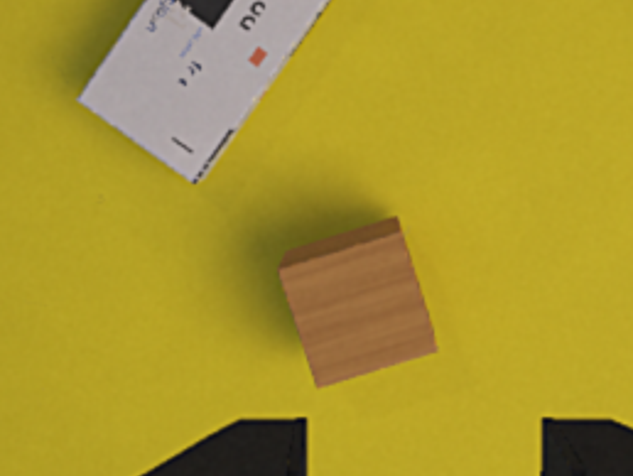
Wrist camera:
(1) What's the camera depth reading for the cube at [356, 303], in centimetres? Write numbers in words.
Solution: forty-four centimetres
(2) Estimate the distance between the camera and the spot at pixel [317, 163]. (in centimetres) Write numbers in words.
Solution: forty-eight centimetres
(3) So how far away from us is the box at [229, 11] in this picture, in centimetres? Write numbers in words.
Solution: forty-four centimetres
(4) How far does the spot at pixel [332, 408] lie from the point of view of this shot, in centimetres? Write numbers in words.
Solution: forty-nine centimetres
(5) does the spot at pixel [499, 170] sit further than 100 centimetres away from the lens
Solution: no
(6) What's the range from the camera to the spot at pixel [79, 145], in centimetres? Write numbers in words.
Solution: forty-eight centimetres
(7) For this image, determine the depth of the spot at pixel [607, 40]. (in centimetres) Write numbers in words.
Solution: forty-six centimetres
